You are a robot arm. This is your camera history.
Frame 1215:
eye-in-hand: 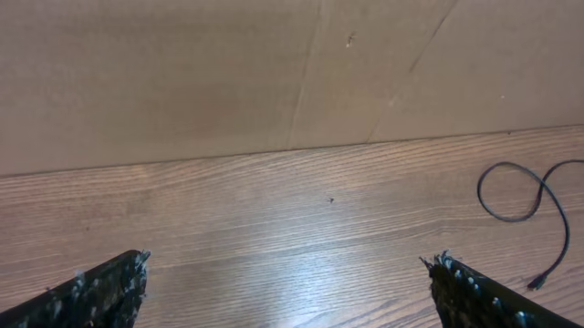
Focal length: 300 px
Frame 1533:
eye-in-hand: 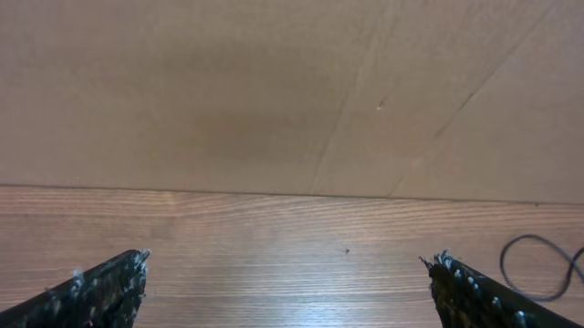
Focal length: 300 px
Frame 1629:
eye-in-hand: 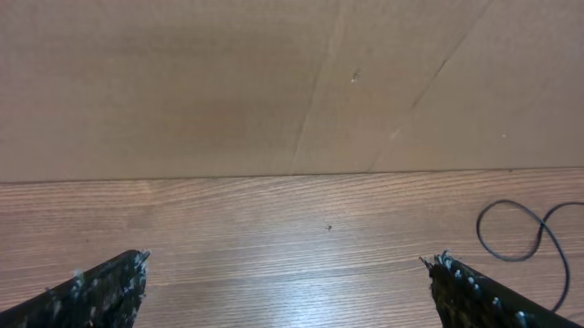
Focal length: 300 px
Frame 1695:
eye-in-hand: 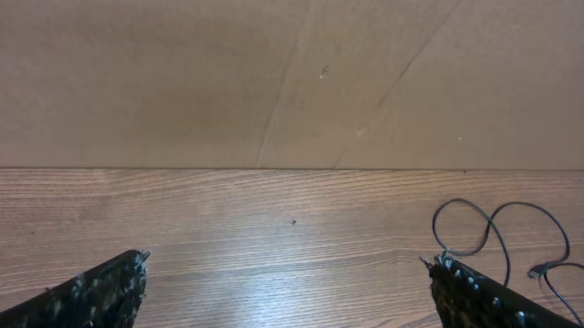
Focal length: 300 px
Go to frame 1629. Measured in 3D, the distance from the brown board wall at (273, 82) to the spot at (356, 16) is 0.110 m.
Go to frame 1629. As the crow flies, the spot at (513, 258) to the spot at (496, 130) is 0.226 m.
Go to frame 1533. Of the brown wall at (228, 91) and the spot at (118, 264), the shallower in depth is the spot at (118, 264).
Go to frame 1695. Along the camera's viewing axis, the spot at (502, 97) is 0.420 m out.
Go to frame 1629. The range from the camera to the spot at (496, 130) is 0.462 m.
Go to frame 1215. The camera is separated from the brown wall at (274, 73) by 0.345 m.
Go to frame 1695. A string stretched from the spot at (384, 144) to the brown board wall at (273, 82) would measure 0.241 m.
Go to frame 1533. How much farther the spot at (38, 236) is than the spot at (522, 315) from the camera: 0.379 m.
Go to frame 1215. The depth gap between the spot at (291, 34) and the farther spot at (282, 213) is 0.163 m.
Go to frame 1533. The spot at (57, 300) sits 0.063 m from the camera.
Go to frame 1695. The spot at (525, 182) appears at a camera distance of 0.662 m.
